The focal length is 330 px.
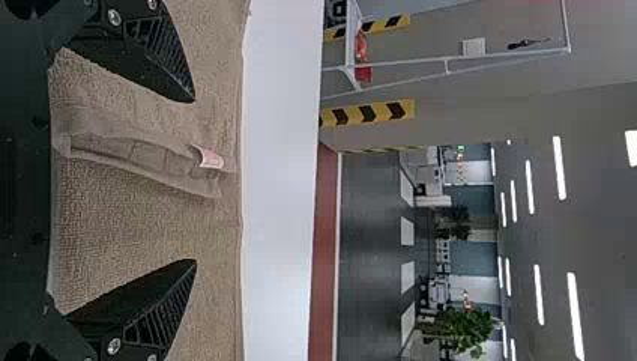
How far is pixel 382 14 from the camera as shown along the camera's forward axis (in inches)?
89.28

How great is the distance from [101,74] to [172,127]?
59 mm

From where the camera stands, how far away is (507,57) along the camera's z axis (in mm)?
1862

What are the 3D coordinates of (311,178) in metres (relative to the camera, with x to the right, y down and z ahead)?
(-0.019, -0.001, 0.529)

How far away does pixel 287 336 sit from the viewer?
0.439m

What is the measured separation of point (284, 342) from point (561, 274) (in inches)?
265.14

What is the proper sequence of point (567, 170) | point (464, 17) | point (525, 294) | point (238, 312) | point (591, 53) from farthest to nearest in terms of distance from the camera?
point (525, 294)
point (567, 170)
point (464, 17)
point (591, 53)
point (238, 312)

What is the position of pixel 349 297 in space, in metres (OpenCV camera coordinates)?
(0.267, 1.214, 3.355)

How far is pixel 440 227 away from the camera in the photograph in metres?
13.490

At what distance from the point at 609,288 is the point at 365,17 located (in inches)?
167.40

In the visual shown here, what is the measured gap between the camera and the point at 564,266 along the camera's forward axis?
5420 mm

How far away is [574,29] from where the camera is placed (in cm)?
176.2

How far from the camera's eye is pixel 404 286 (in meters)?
6.477

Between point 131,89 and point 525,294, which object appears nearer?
point 131,89

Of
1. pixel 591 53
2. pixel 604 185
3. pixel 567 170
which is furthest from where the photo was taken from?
pixel 567 170

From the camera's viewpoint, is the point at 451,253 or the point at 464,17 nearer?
the point at 464,17

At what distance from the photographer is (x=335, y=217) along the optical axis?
10.084ft

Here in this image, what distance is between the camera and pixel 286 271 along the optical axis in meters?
0.440

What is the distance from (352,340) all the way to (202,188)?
139.87 inches

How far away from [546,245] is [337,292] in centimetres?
552.7

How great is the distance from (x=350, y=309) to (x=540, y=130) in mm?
2364

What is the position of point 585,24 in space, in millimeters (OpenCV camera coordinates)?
(1413, -833, 1748)

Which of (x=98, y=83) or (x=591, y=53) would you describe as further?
(x=591, y=53)
